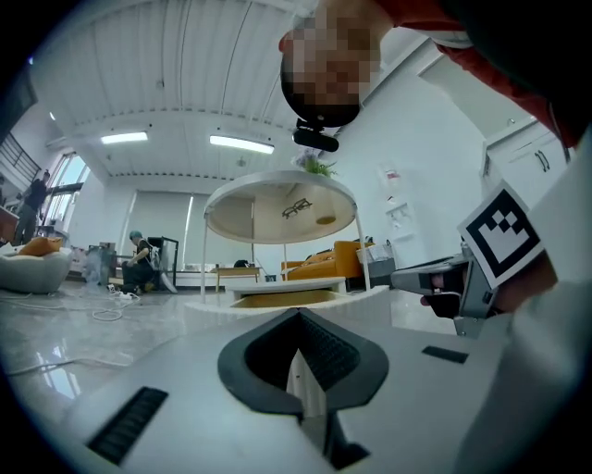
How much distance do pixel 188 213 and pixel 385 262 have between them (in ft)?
13.552

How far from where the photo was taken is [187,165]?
2638 mm

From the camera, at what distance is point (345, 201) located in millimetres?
408

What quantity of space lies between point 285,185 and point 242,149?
3.120 metres

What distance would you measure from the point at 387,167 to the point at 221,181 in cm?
381.0

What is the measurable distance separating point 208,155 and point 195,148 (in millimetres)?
320

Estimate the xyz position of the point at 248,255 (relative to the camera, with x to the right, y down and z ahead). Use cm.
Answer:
(-126.2, 48.1, 351.1)

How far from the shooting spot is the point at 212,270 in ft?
9.479

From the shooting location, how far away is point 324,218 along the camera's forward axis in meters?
0.574

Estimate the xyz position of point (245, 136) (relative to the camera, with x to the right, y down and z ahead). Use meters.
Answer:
(-1.008, -1.988, 2.312)

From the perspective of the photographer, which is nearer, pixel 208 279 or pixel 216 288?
pixel 216 288

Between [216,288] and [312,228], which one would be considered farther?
[216,288]

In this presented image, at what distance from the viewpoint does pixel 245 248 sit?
3525 mm

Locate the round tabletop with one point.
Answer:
(280, 206)

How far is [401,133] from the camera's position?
127.7cm

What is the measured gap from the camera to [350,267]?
1384 mm

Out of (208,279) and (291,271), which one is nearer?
(291,271)

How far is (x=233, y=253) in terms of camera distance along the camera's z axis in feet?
11.024
